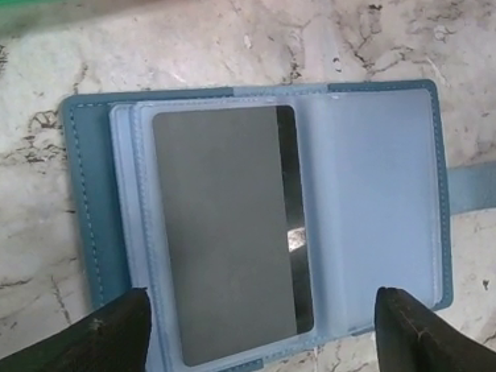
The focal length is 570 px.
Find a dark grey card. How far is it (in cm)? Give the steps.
Location: (220, 168)
Endpoints: (222, 110), (250, 348)
Size in the image = √((250 − 222)² + (348 − 110)²) = 240 px
True size ≈ 8.5 cm
Distance = focal length × true size ÷ size in the image = 570 × 8.5 ÷ 240 = 20.2 cm
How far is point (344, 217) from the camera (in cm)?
22.9
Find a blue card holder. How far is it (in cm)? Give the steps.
Location: (384, 191)
Endpoints: (297, 86), (332, 339)
Size in the image = √((332 − 297)² + (339 − 86)²) = 255 px
True size ≈ 9.8 cm
Distance = focal length × true size ÷ size in the image = 570 × 9.8 ÷ 255 = 21.9 cm
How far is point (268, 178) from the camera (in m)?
0.206
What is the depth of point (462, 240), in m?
0.275
